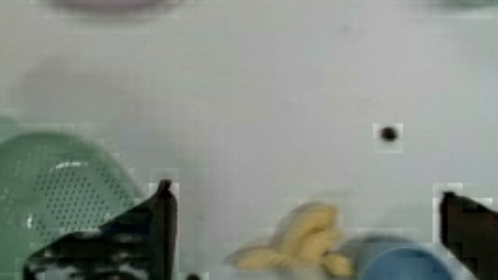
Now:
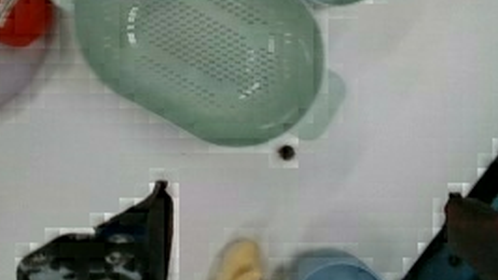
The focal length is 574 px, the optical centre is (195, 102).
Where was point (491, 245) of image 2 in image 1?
on the gripper
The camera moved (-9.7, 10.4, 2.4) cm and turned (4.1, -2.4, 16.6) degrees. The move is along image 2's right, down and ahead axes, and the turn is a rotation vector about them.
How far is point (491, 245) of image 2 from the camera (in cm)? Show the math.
In image 1: it moves with the camera, so can't triangulate
Depth ≈ 14.8 cm
